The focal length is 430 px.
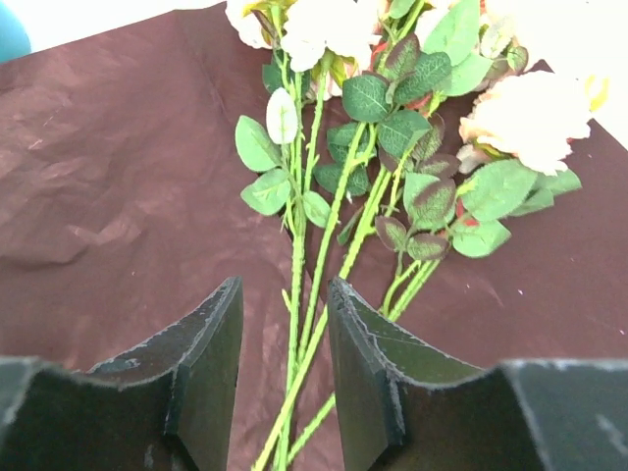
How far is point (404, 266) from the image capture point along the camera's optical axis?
30.5 cm

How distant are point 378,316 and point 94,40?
36.0 cm

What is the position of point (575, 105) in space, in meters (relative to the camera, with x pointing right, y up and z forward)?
(0.173, 0.086, 0.290)

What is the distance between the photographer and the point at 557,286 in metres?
0.309

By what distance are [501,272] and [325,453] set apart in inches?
6.84

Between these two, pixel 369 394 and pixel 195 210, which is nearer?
pixel 369 394

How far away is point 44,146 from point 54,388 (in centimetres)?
34.5

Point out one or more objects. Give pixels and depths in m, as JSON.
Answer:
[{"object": "flowers", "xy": [385, 128], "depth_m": 0.293}]

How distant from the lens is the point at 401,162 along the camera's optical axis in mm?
291

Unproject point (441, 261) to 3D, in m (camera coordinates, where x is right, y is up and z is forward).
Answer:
(0.090, -0.019, 0.308)

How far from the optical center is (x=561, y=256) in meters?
0.315

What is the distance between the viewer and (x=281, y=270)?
29.9 cm

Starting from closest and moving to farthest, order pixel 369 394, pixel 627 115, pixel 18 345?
1. pixel 369 394
2. pixel 18 345
3. pixel 627 115

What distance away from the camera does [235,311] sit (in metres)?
0.119

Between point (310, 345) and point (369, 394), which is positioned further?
point (310, 345)

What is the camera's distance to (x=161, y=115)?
1.074 ft

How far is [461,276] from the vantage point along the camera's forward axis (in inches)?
12.05

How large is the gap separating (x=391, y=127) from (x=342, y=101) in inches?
1.63
